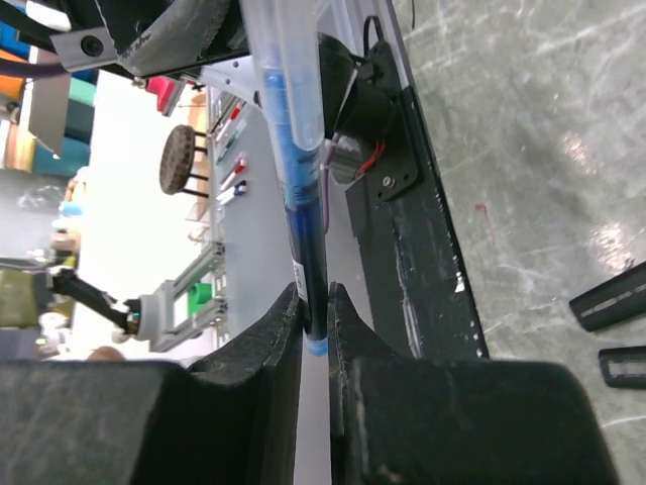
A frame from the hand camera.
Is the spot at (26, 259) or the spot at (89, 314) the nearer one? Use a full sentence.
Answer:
Checking the spot at (26, 259) against the spot at (89, 314), the one with less depth is the spot at (89, 314).
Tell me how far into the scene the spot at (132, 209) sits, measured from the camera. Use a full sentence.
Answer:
The distance from the camera to the spot at (132, 209) is 2.35 m.
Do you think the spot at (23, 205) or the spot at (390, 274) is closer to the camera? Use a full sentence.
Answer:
Looking at the spot at (23, 205) and the spot at (390, 274), the camera sits closer to the spot at (390, 274).
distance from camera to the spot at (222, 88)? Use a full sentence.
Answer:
From the viewpoint of this photo, the spot at (222, 88) is 0.39 m away.
